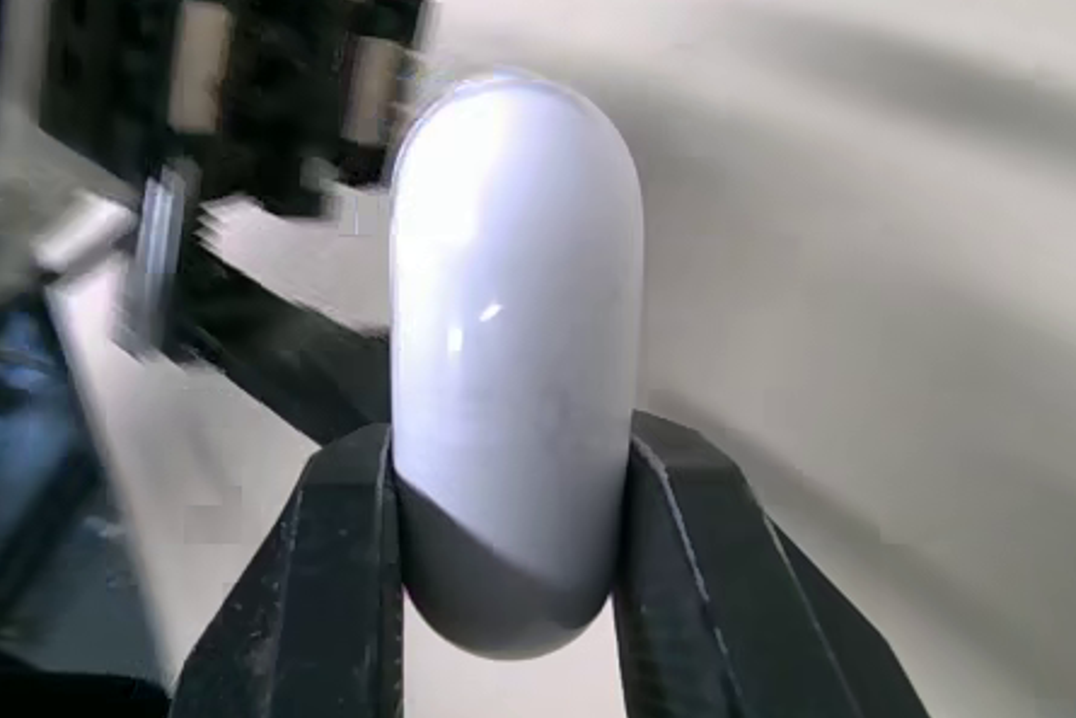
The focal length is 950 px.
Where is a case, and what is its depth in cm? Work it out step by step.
Pixel: (513, 327)
Opposite edges: (513, 659), (519, 78)
Apparent size = sqrt((519 - 513)^2 + (659 - 78)^2) = 581 px
True size ≈ 5.0 cm
Depth = focal length * true size / apparent size = 950 * 5.0 / 581 = 8.2 cm
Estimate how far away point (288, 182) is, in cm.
15.8
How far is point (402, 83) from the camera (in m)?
0.166
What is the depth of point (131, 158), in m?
0.140
